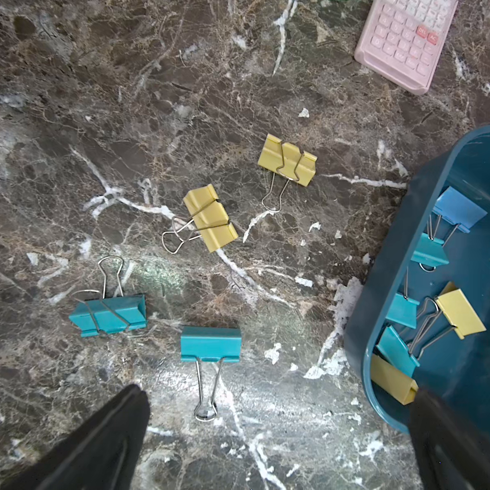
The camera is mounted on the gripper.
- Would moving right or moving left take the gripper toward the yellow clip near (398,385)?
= right
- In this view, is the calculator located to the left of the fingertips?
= No.
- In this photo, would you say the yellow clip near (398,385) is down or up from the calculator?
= down
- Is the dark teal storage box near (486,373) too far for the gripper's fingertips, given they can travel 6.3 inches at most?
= Yes.
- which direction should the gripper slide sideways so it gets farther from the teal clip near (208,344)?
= right
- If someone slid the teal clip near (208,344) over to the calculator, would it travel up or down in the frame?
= up
